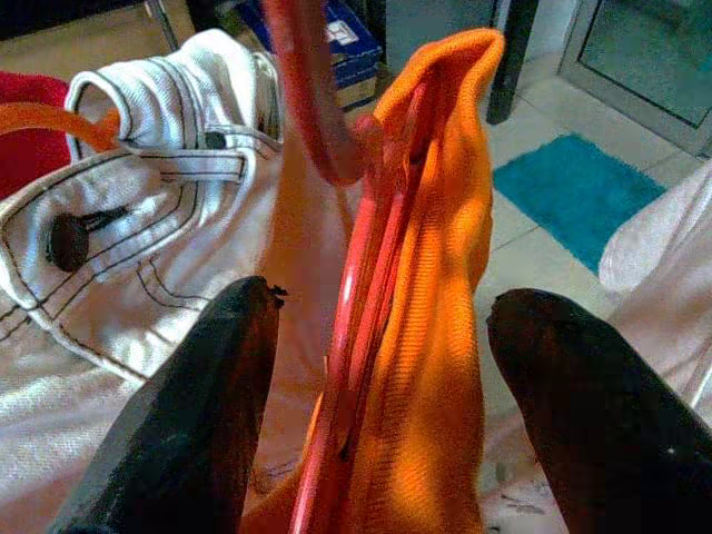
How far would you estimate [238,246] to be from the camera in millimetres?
199

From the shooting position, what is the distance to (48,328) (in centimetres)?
13.8

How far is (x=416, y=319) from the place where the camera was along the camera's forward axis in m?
0.106

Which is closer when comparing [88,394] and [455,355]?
[455,355]

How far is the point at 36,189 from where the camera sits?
133 mm

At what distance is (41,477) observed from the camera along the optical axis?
0.139 meters

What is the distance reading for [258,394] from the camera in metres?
0.081

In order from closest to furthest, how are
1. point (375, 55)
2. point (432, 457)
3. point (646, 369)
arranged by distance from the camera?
point (646, 369)
point (432, 457)
point (375, 55)

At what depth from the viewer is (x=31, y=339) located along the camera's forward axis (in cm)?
13.9

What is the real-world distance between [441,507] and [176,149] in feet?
0.506

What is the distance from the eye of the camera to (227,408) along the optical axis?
64 millimetres

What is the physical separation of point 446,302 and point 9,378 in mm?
130

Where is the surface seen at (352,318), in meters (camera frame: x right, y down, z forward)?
(-0.001, 0.013, 0.102)

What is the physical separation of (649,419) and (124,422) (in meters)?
0.072

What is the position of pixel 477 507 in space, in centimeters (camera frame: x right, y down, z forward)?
(2.6, 5.3, 9.6)

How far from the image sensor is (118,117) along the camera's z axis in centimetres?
16.5

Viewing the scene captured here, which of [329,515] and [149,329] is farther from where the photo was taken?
[149,329]

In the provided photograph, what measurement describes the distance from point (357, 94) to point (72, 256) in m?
0.837

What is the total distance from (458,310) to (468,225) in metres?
0.027

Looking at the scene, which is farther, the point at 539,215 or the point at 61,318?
the point at 539,215

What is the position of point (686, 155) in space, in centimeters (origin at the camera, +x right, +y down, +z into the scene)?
(82.5, -26.6, 111.8)

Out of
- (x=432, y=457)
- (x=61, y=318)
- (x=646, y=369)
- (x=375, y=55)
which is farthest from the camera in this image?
(x=375, y=55)

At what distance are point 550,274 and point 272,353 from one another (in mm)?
972
